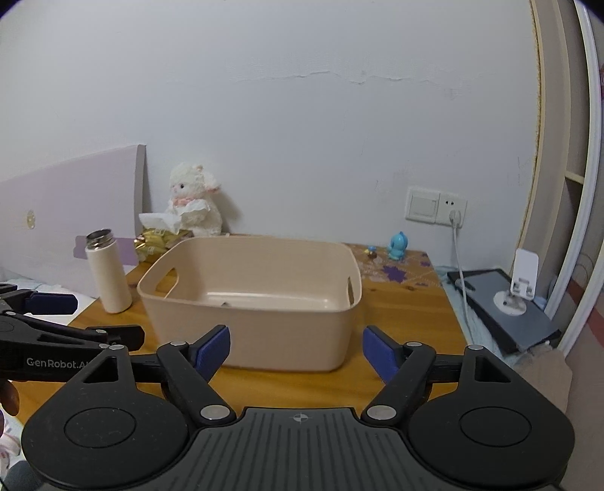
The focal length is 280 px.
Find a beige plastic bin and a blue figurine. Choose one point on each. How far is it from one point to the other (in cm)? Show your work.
Beige plastic bin: pixel (286, 297), depth ≈ 51.6 cm
Blue figurine: pixel (399, 241), depth ≈ 66.4 cm
Gap across the image ≈ 29.4 cm
Depth gap = 66.4 − 51.6 = 14.8 cm
Straight-line distance = √(gap across the image² + depth gap²) = √(29.4² + 14.8²) = 32.9 cm
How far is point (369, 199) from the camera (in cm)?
71.2
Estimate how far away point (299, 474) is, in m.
0.04
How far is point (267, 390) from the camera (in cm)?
34.0
